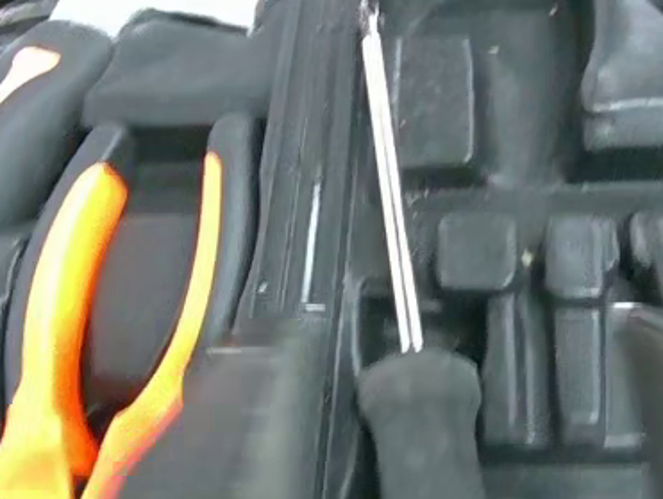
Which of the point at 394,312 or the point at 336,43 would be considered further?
the point at 336,43

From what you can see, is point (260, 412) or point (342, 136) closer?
point (260, 412)

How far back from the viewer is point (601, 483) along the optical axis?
132 mm

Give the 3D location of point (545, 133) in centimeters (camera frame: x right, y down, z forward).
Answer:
(5.5, -3.0, 17.9)

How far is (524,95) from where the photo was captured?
18.8 cm

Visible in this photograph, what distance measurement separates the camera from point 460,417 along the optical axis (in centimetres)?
12.7

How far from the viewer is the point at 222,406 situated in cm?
7.5

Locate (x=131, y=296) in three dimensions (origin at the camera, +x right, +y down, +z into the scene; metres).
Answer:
(-0.045, 0.011, 0.164)

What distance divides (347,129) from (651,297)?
0.08 m

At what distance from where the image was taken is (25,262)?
16.6 centimetres

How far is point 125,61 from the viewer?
7.76 inches

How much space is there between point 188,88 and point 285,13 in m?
0.03

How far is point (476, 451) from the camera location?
0.412 ft

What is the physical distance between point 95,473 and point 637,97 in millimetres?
142

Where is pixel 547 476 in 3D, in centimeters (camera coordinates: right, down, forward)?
(4.3, 4.5, 13.4)

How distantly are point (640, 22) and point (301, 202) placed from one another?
9.8cm

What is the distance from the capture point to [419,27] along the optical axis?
0.20m

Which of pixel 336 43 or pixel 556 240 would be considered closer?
pixel 556 240

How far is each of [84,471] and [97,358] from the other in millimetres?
26

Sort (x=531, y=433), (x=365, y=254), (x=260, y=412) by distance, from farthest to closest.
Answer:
(x=365, y=254) > (x=531, y=433) > (x=260, y=412)

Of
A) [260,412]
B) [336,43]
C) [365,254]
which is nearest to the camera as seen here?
[260,412]

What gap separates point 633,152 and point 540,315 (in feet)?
0.17

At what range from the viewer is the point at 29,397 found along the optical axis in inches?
5.81
